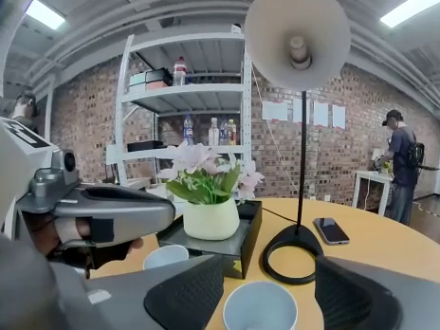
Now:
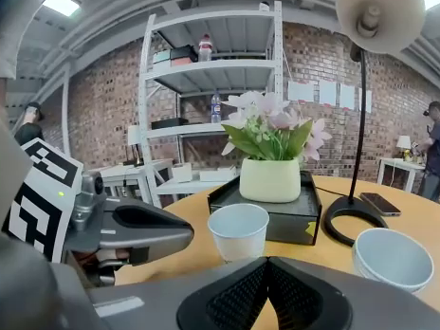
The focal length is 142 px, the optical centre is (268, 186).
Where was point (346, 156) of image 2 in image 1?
[321, 172]
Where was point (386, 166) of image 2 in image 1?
[361, 179]
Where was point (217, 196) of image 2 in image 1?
[165, 234]
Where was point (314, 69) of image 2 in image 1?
[288, 88]
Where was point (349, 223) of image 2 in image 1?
[289, 254]
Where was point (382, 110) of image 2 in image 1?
[356, 125]
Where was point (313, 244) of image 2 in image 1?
[243, 278]
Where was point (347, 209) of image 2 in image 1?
[290, 240]
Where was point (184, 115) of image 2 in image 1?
[161, 134]
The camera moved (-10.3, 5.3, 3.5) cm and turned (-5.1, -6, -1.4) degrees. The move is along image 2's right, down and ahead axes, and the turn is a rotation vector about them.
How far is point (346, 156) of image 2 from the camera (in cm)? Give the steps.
In image 1: (321, 172)
Lens distortion: too large to triangulate
Depth by eye ≈ 163.4 cm
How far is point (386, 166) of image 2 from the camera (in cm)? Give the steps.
In image 1: (361, 179)
Lens distortion: too large to triangulate
Depth by eye ≈ 171.7 cm
